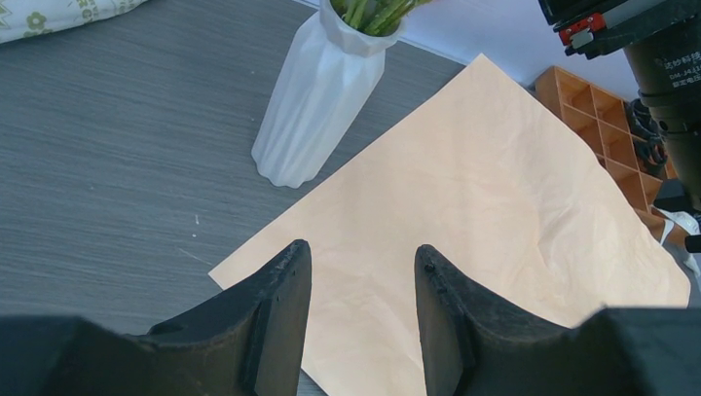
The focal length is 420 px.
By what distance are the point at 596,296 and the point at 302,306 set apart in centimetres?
63.4

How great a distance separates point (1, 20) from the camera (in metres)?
0.41

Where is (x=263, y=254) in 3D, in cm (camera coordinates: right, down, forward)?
(-9.2, 6.0, 45.3)

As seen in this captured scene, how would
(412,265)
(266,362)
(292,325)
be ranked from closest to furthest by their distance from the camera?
(266,362)
(292,325)
(412,265)

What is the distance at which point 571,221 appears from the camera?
0.62m

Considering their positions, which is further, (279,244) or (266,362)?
(279,244)

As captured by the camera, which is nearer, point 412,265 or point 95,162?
point 95,162

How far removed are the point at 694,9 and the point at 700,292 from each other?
30.63 inches

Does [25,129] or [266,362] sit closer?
[266,362]

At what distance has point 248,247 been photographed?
0.45 m

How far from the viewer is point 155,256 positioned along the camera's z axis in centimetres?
41.2

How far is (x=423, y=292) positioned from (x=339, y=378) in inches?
13.49

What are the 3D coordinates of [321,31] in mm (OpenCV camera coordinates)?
(-21, -124, 316)

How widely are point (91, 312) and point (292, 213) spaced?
0.697 feet

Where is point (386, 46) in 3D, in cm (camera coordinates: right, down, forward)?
(2.7, -11.5, 31.7)

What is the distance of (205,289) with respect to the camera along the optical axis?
0.42 metres

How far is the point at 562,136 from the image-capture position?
652mm

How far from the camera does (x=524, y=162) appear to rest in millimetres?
646

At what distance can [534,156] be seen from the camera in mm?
647

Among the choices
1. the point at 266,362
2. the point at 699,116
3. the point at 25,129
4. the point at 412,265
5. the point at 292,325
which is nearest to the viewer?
the point at 266,362

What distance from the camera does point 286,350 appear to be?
0.10 meters

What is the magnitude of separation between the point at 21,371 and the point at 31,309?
414 mm

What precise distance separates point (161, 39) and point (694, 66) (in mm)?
522
